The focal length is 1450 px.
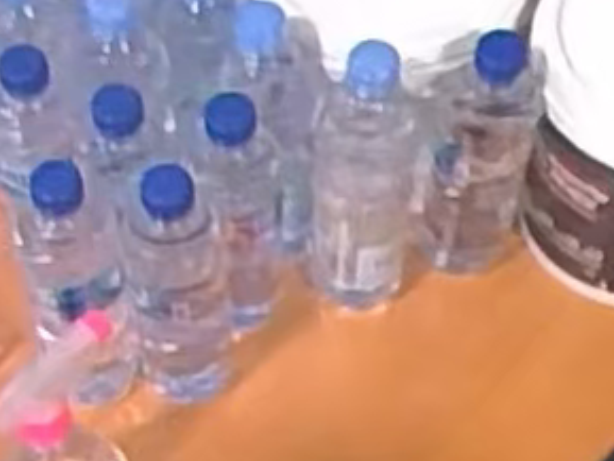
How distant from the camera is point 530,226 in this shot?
3.623 ft

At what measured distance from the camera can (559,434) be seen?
41.12 inches

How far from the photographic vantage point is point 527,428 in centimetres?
104.8

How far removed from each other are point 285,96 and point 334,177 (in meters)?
0.070

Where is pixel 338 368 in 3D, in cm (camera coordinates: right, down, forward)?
(2.3, 10.1, 106.3)

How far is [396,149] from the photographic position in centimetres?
102.2

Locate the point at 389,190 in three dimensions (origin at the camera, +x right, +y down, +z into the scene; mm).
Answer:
(56, -27, 986)

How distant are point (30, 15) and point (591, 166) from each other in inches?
15.47

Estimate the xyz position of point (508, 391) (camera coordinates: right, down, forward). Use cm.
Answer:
(14.6, 11.7, 106.4)

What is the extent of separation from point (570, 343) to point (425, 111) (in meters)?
0.214

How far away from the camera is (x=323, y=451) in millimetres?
1027

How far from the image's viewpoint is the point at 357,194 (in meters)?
1.006

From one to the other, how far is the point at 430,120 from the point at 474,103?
1.35 inches

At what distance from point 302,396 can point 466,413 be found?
0.119 metres

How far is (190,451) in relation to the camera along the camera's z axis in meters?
1.029

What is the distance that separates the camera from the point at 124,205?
948 mm

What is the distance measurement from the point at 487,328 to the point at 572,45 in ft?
0.759

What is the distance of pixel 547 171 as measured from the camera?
1.021 meters
